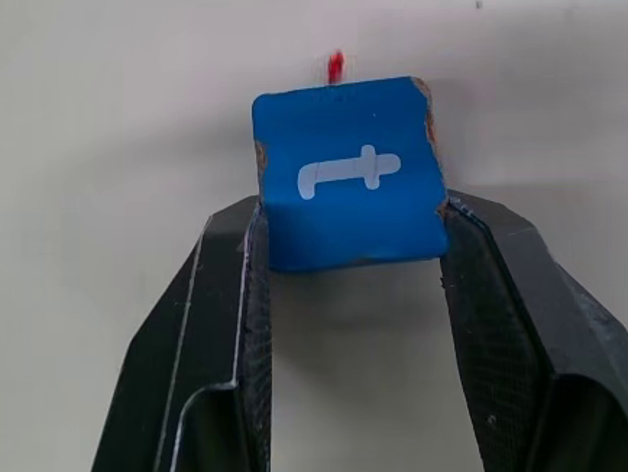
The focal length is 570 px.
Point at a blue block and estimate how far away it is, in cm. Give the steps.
Location: (350, 178)
Endpoints: (261, 185), (439, 165)
Span in the image = √((439 − 261)² + (185 − 165)²) = 179 px
True span ≈ 3.0 cm
Depth = focal length × true span / span in the image = 570 × 3.0 / 179 = 9.6 cm
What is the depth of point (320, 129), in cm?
9.8
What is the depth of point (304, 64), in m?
0.12
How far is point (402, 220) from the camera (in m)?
0.09
